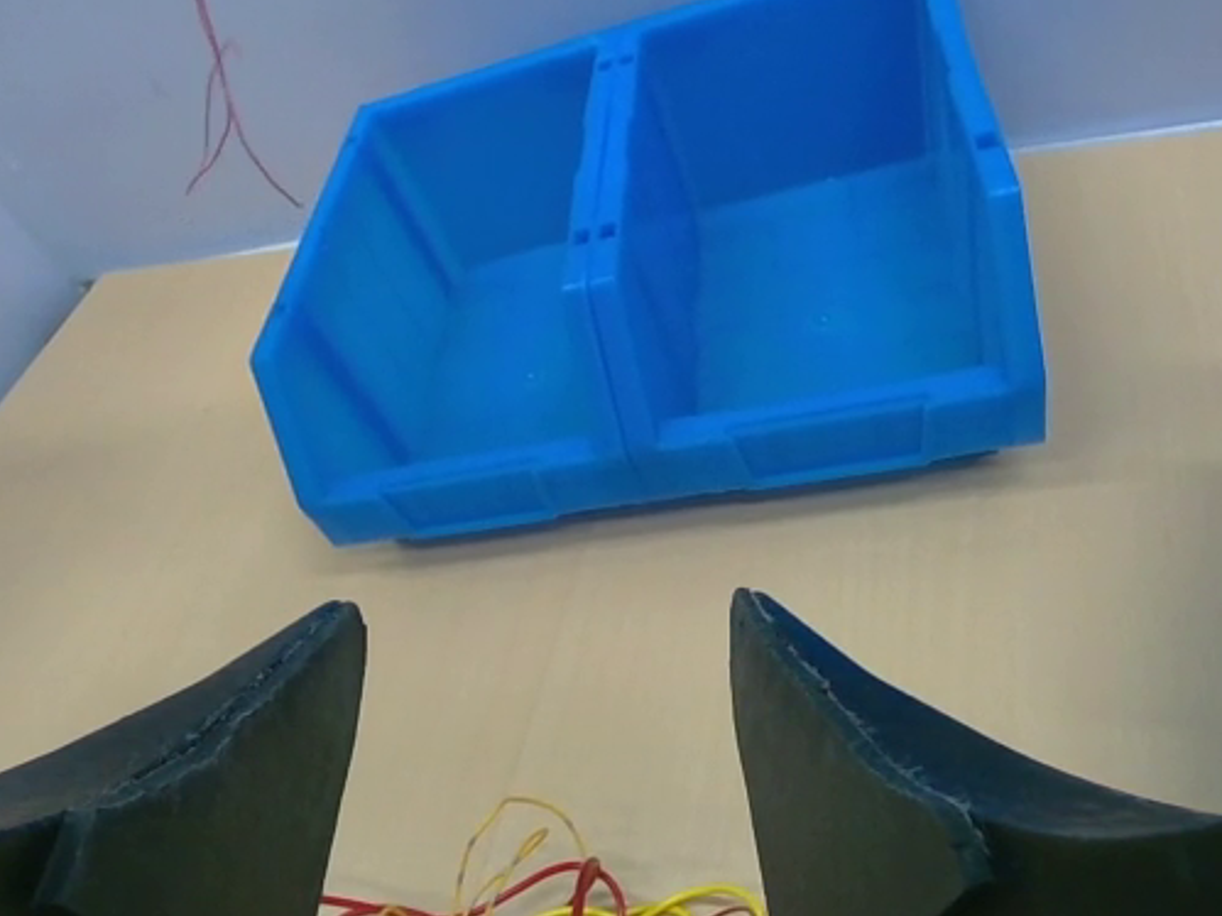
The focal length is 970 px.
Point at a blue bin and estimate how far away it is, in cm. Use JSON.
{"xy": [696, 251], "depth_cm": 52.5}
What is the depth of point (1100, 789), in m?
0.077
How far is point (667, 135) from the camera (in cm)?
50.1
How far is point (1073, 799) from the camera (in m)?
0.072
